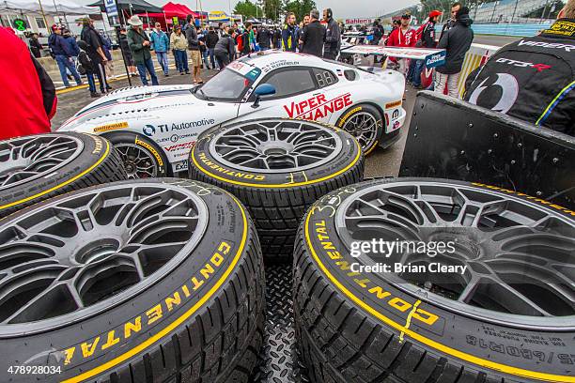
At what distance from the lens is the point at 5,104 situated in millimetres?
2691

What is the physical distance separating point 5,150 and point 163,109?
68.1 inches

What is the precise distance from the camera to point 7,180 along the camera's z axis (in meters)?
1.95

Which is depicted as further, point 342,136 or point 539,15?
point 539,15

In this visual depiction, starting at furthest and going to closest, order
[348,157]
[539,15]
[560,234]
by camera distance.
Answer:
[539,15] > [348,157] > [560,234]

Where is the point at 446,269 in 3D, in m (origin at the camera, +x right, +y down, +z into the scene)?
(0.66, 0.32, 1.30)

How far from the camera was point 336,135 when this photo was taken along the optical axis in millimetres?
2545

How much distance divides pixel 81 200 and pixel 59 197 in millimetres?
120

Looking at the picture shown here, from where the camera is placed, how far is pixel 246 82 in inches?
164

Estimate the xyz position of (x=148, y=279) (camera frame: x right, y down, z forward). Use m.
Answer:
(-0.48, 0.31, 1.09)

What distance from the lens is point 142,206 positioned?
5.34 ft

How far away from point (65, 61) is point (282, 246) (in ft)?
40.0

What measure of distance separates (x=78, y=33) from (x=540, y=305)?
3851cm

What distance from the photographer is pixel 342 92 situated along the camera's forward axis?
4387 mm

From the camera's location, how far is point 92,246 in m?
1.41

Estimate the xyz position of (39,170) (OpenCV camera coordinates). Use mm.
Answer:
(-1715, -146, 2176)

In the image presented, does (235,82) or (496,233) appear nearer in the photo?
(496,233)

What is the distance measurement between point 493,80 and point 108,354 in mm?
2727

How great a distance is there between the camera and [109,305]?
1000mm

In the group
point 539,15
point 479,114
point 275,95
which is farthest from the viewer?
point 539,15

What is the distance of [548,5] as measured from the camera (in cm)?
2498

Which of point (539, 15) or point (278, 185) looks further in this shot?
point (539, 15)

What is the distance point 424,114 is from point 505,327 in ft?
5.32
